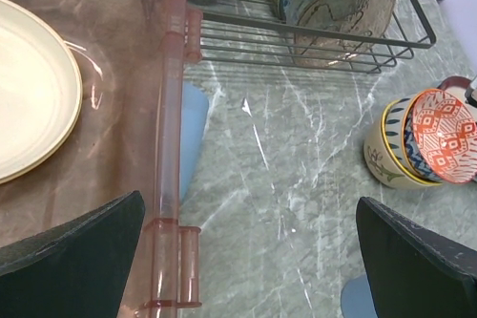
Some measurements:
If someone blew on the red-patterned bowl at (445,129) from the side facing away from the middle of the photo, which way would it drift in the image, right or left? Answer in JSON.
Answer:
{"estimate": "left"}
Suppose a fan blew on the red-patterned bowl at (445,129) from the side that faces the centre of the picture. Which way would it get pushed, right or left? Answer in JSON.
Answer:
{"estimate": "right"}
